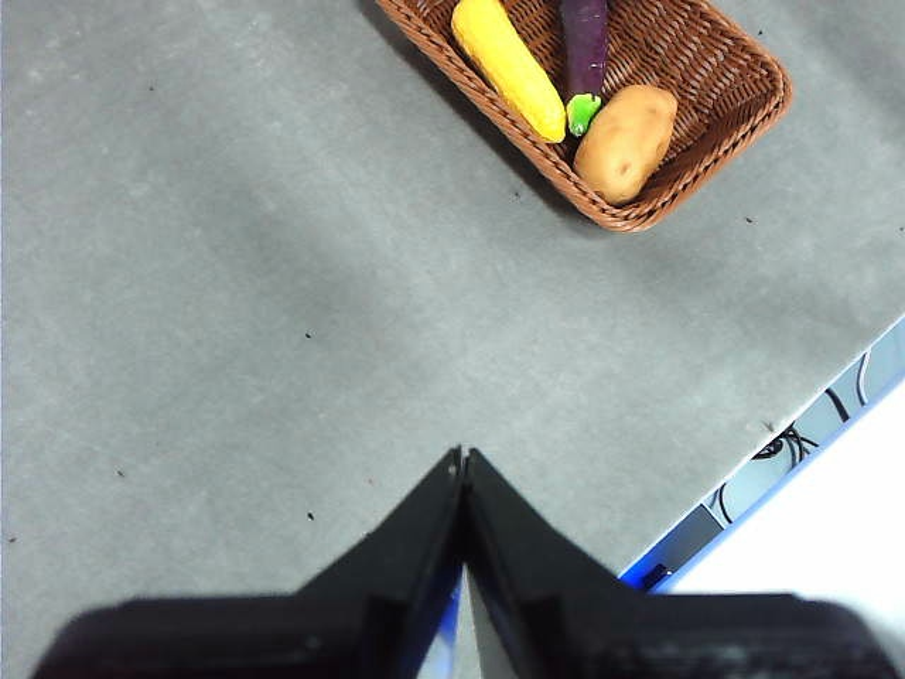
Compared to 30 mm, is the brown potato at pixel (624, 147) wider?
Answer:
Yes
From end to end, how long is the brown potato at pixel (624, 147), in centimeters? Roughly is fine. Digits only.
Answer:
9
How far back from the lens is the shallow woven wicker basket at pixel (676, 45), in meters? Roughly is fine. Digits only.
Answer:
0.51
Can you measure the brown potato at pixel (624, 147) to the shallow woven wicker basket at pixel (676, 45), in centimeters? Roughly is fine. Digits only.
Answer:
13
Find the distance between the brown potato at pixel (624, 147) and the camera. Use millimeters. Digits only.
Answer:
447
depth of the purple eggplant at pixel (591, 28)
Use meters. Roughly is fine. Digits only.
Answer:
0.50
